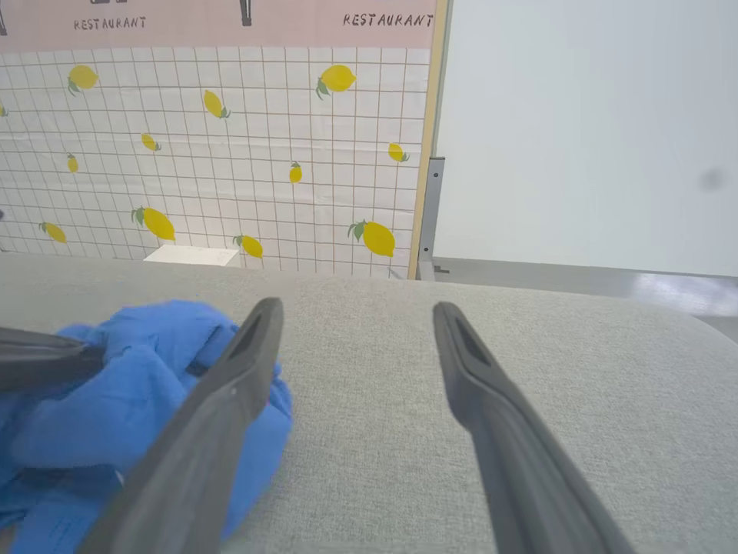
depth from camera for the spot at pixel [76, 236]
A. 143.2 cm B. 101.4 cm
B
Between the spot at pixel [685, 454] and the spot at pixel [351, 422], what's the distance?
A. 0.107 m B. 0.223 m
B
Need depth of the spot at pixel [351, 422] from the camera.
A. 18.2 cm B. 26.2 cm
B
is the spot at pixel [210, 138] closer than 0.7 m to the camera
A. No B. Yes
A
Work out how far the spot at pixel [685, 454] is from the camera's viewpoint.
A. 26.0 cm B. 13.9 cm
A
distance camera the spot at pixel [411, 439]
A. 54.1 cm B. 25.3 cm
B
